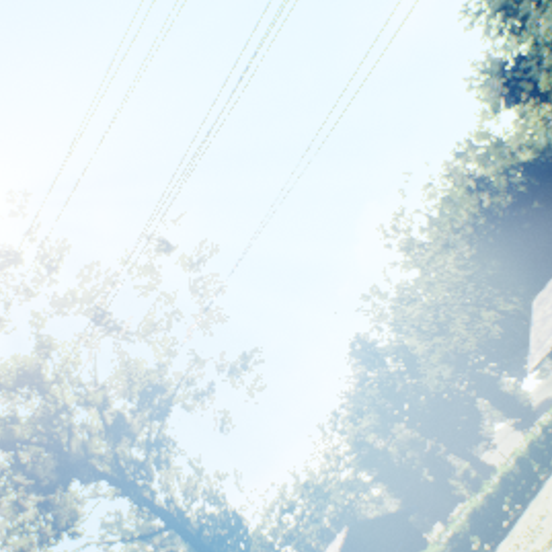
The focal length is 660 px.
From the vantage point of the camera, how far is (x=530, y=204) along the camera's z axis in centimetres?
5244

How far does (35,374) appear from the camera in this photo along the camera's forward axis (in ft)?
77.7

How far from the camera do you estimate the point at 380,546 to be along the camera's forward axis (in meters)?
43.1

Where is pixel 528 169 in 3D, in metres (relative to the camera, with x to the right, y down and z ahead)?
(19.44, -7.99, 53.08)

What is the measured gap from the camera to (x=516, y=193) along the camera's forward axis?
54.4 meters

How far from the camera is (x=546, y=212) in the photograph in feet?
167

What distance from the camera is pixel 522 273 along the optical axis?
1984 inches

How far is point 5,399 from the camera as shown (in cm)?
2633

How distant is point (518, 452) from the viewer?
44630 millimetres

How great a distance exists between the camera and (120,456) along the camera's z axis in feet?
92.6
